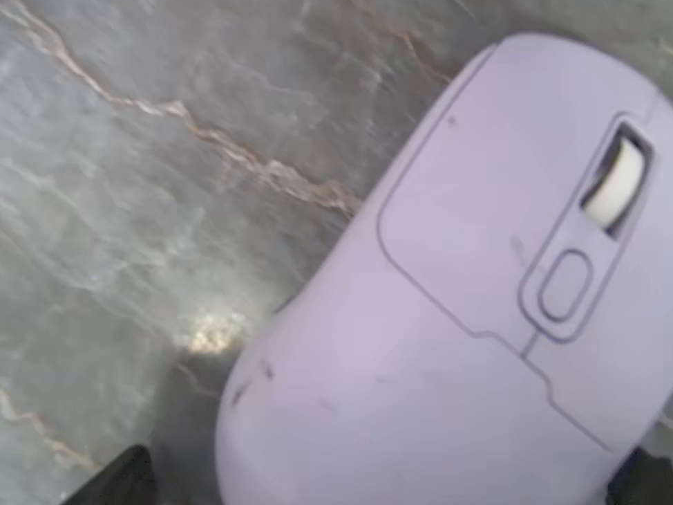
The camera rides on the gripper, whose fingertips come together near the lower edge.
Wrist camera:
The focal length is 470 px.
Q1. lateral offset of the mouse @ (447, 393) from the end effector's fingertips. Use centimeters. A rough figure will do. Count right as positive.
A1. +1

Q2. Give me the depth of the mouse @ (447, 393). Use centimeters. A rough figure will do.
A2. 7

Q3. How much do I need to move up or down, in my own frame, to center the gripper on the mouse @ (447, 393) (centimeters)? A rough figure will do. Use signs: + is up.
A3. +4

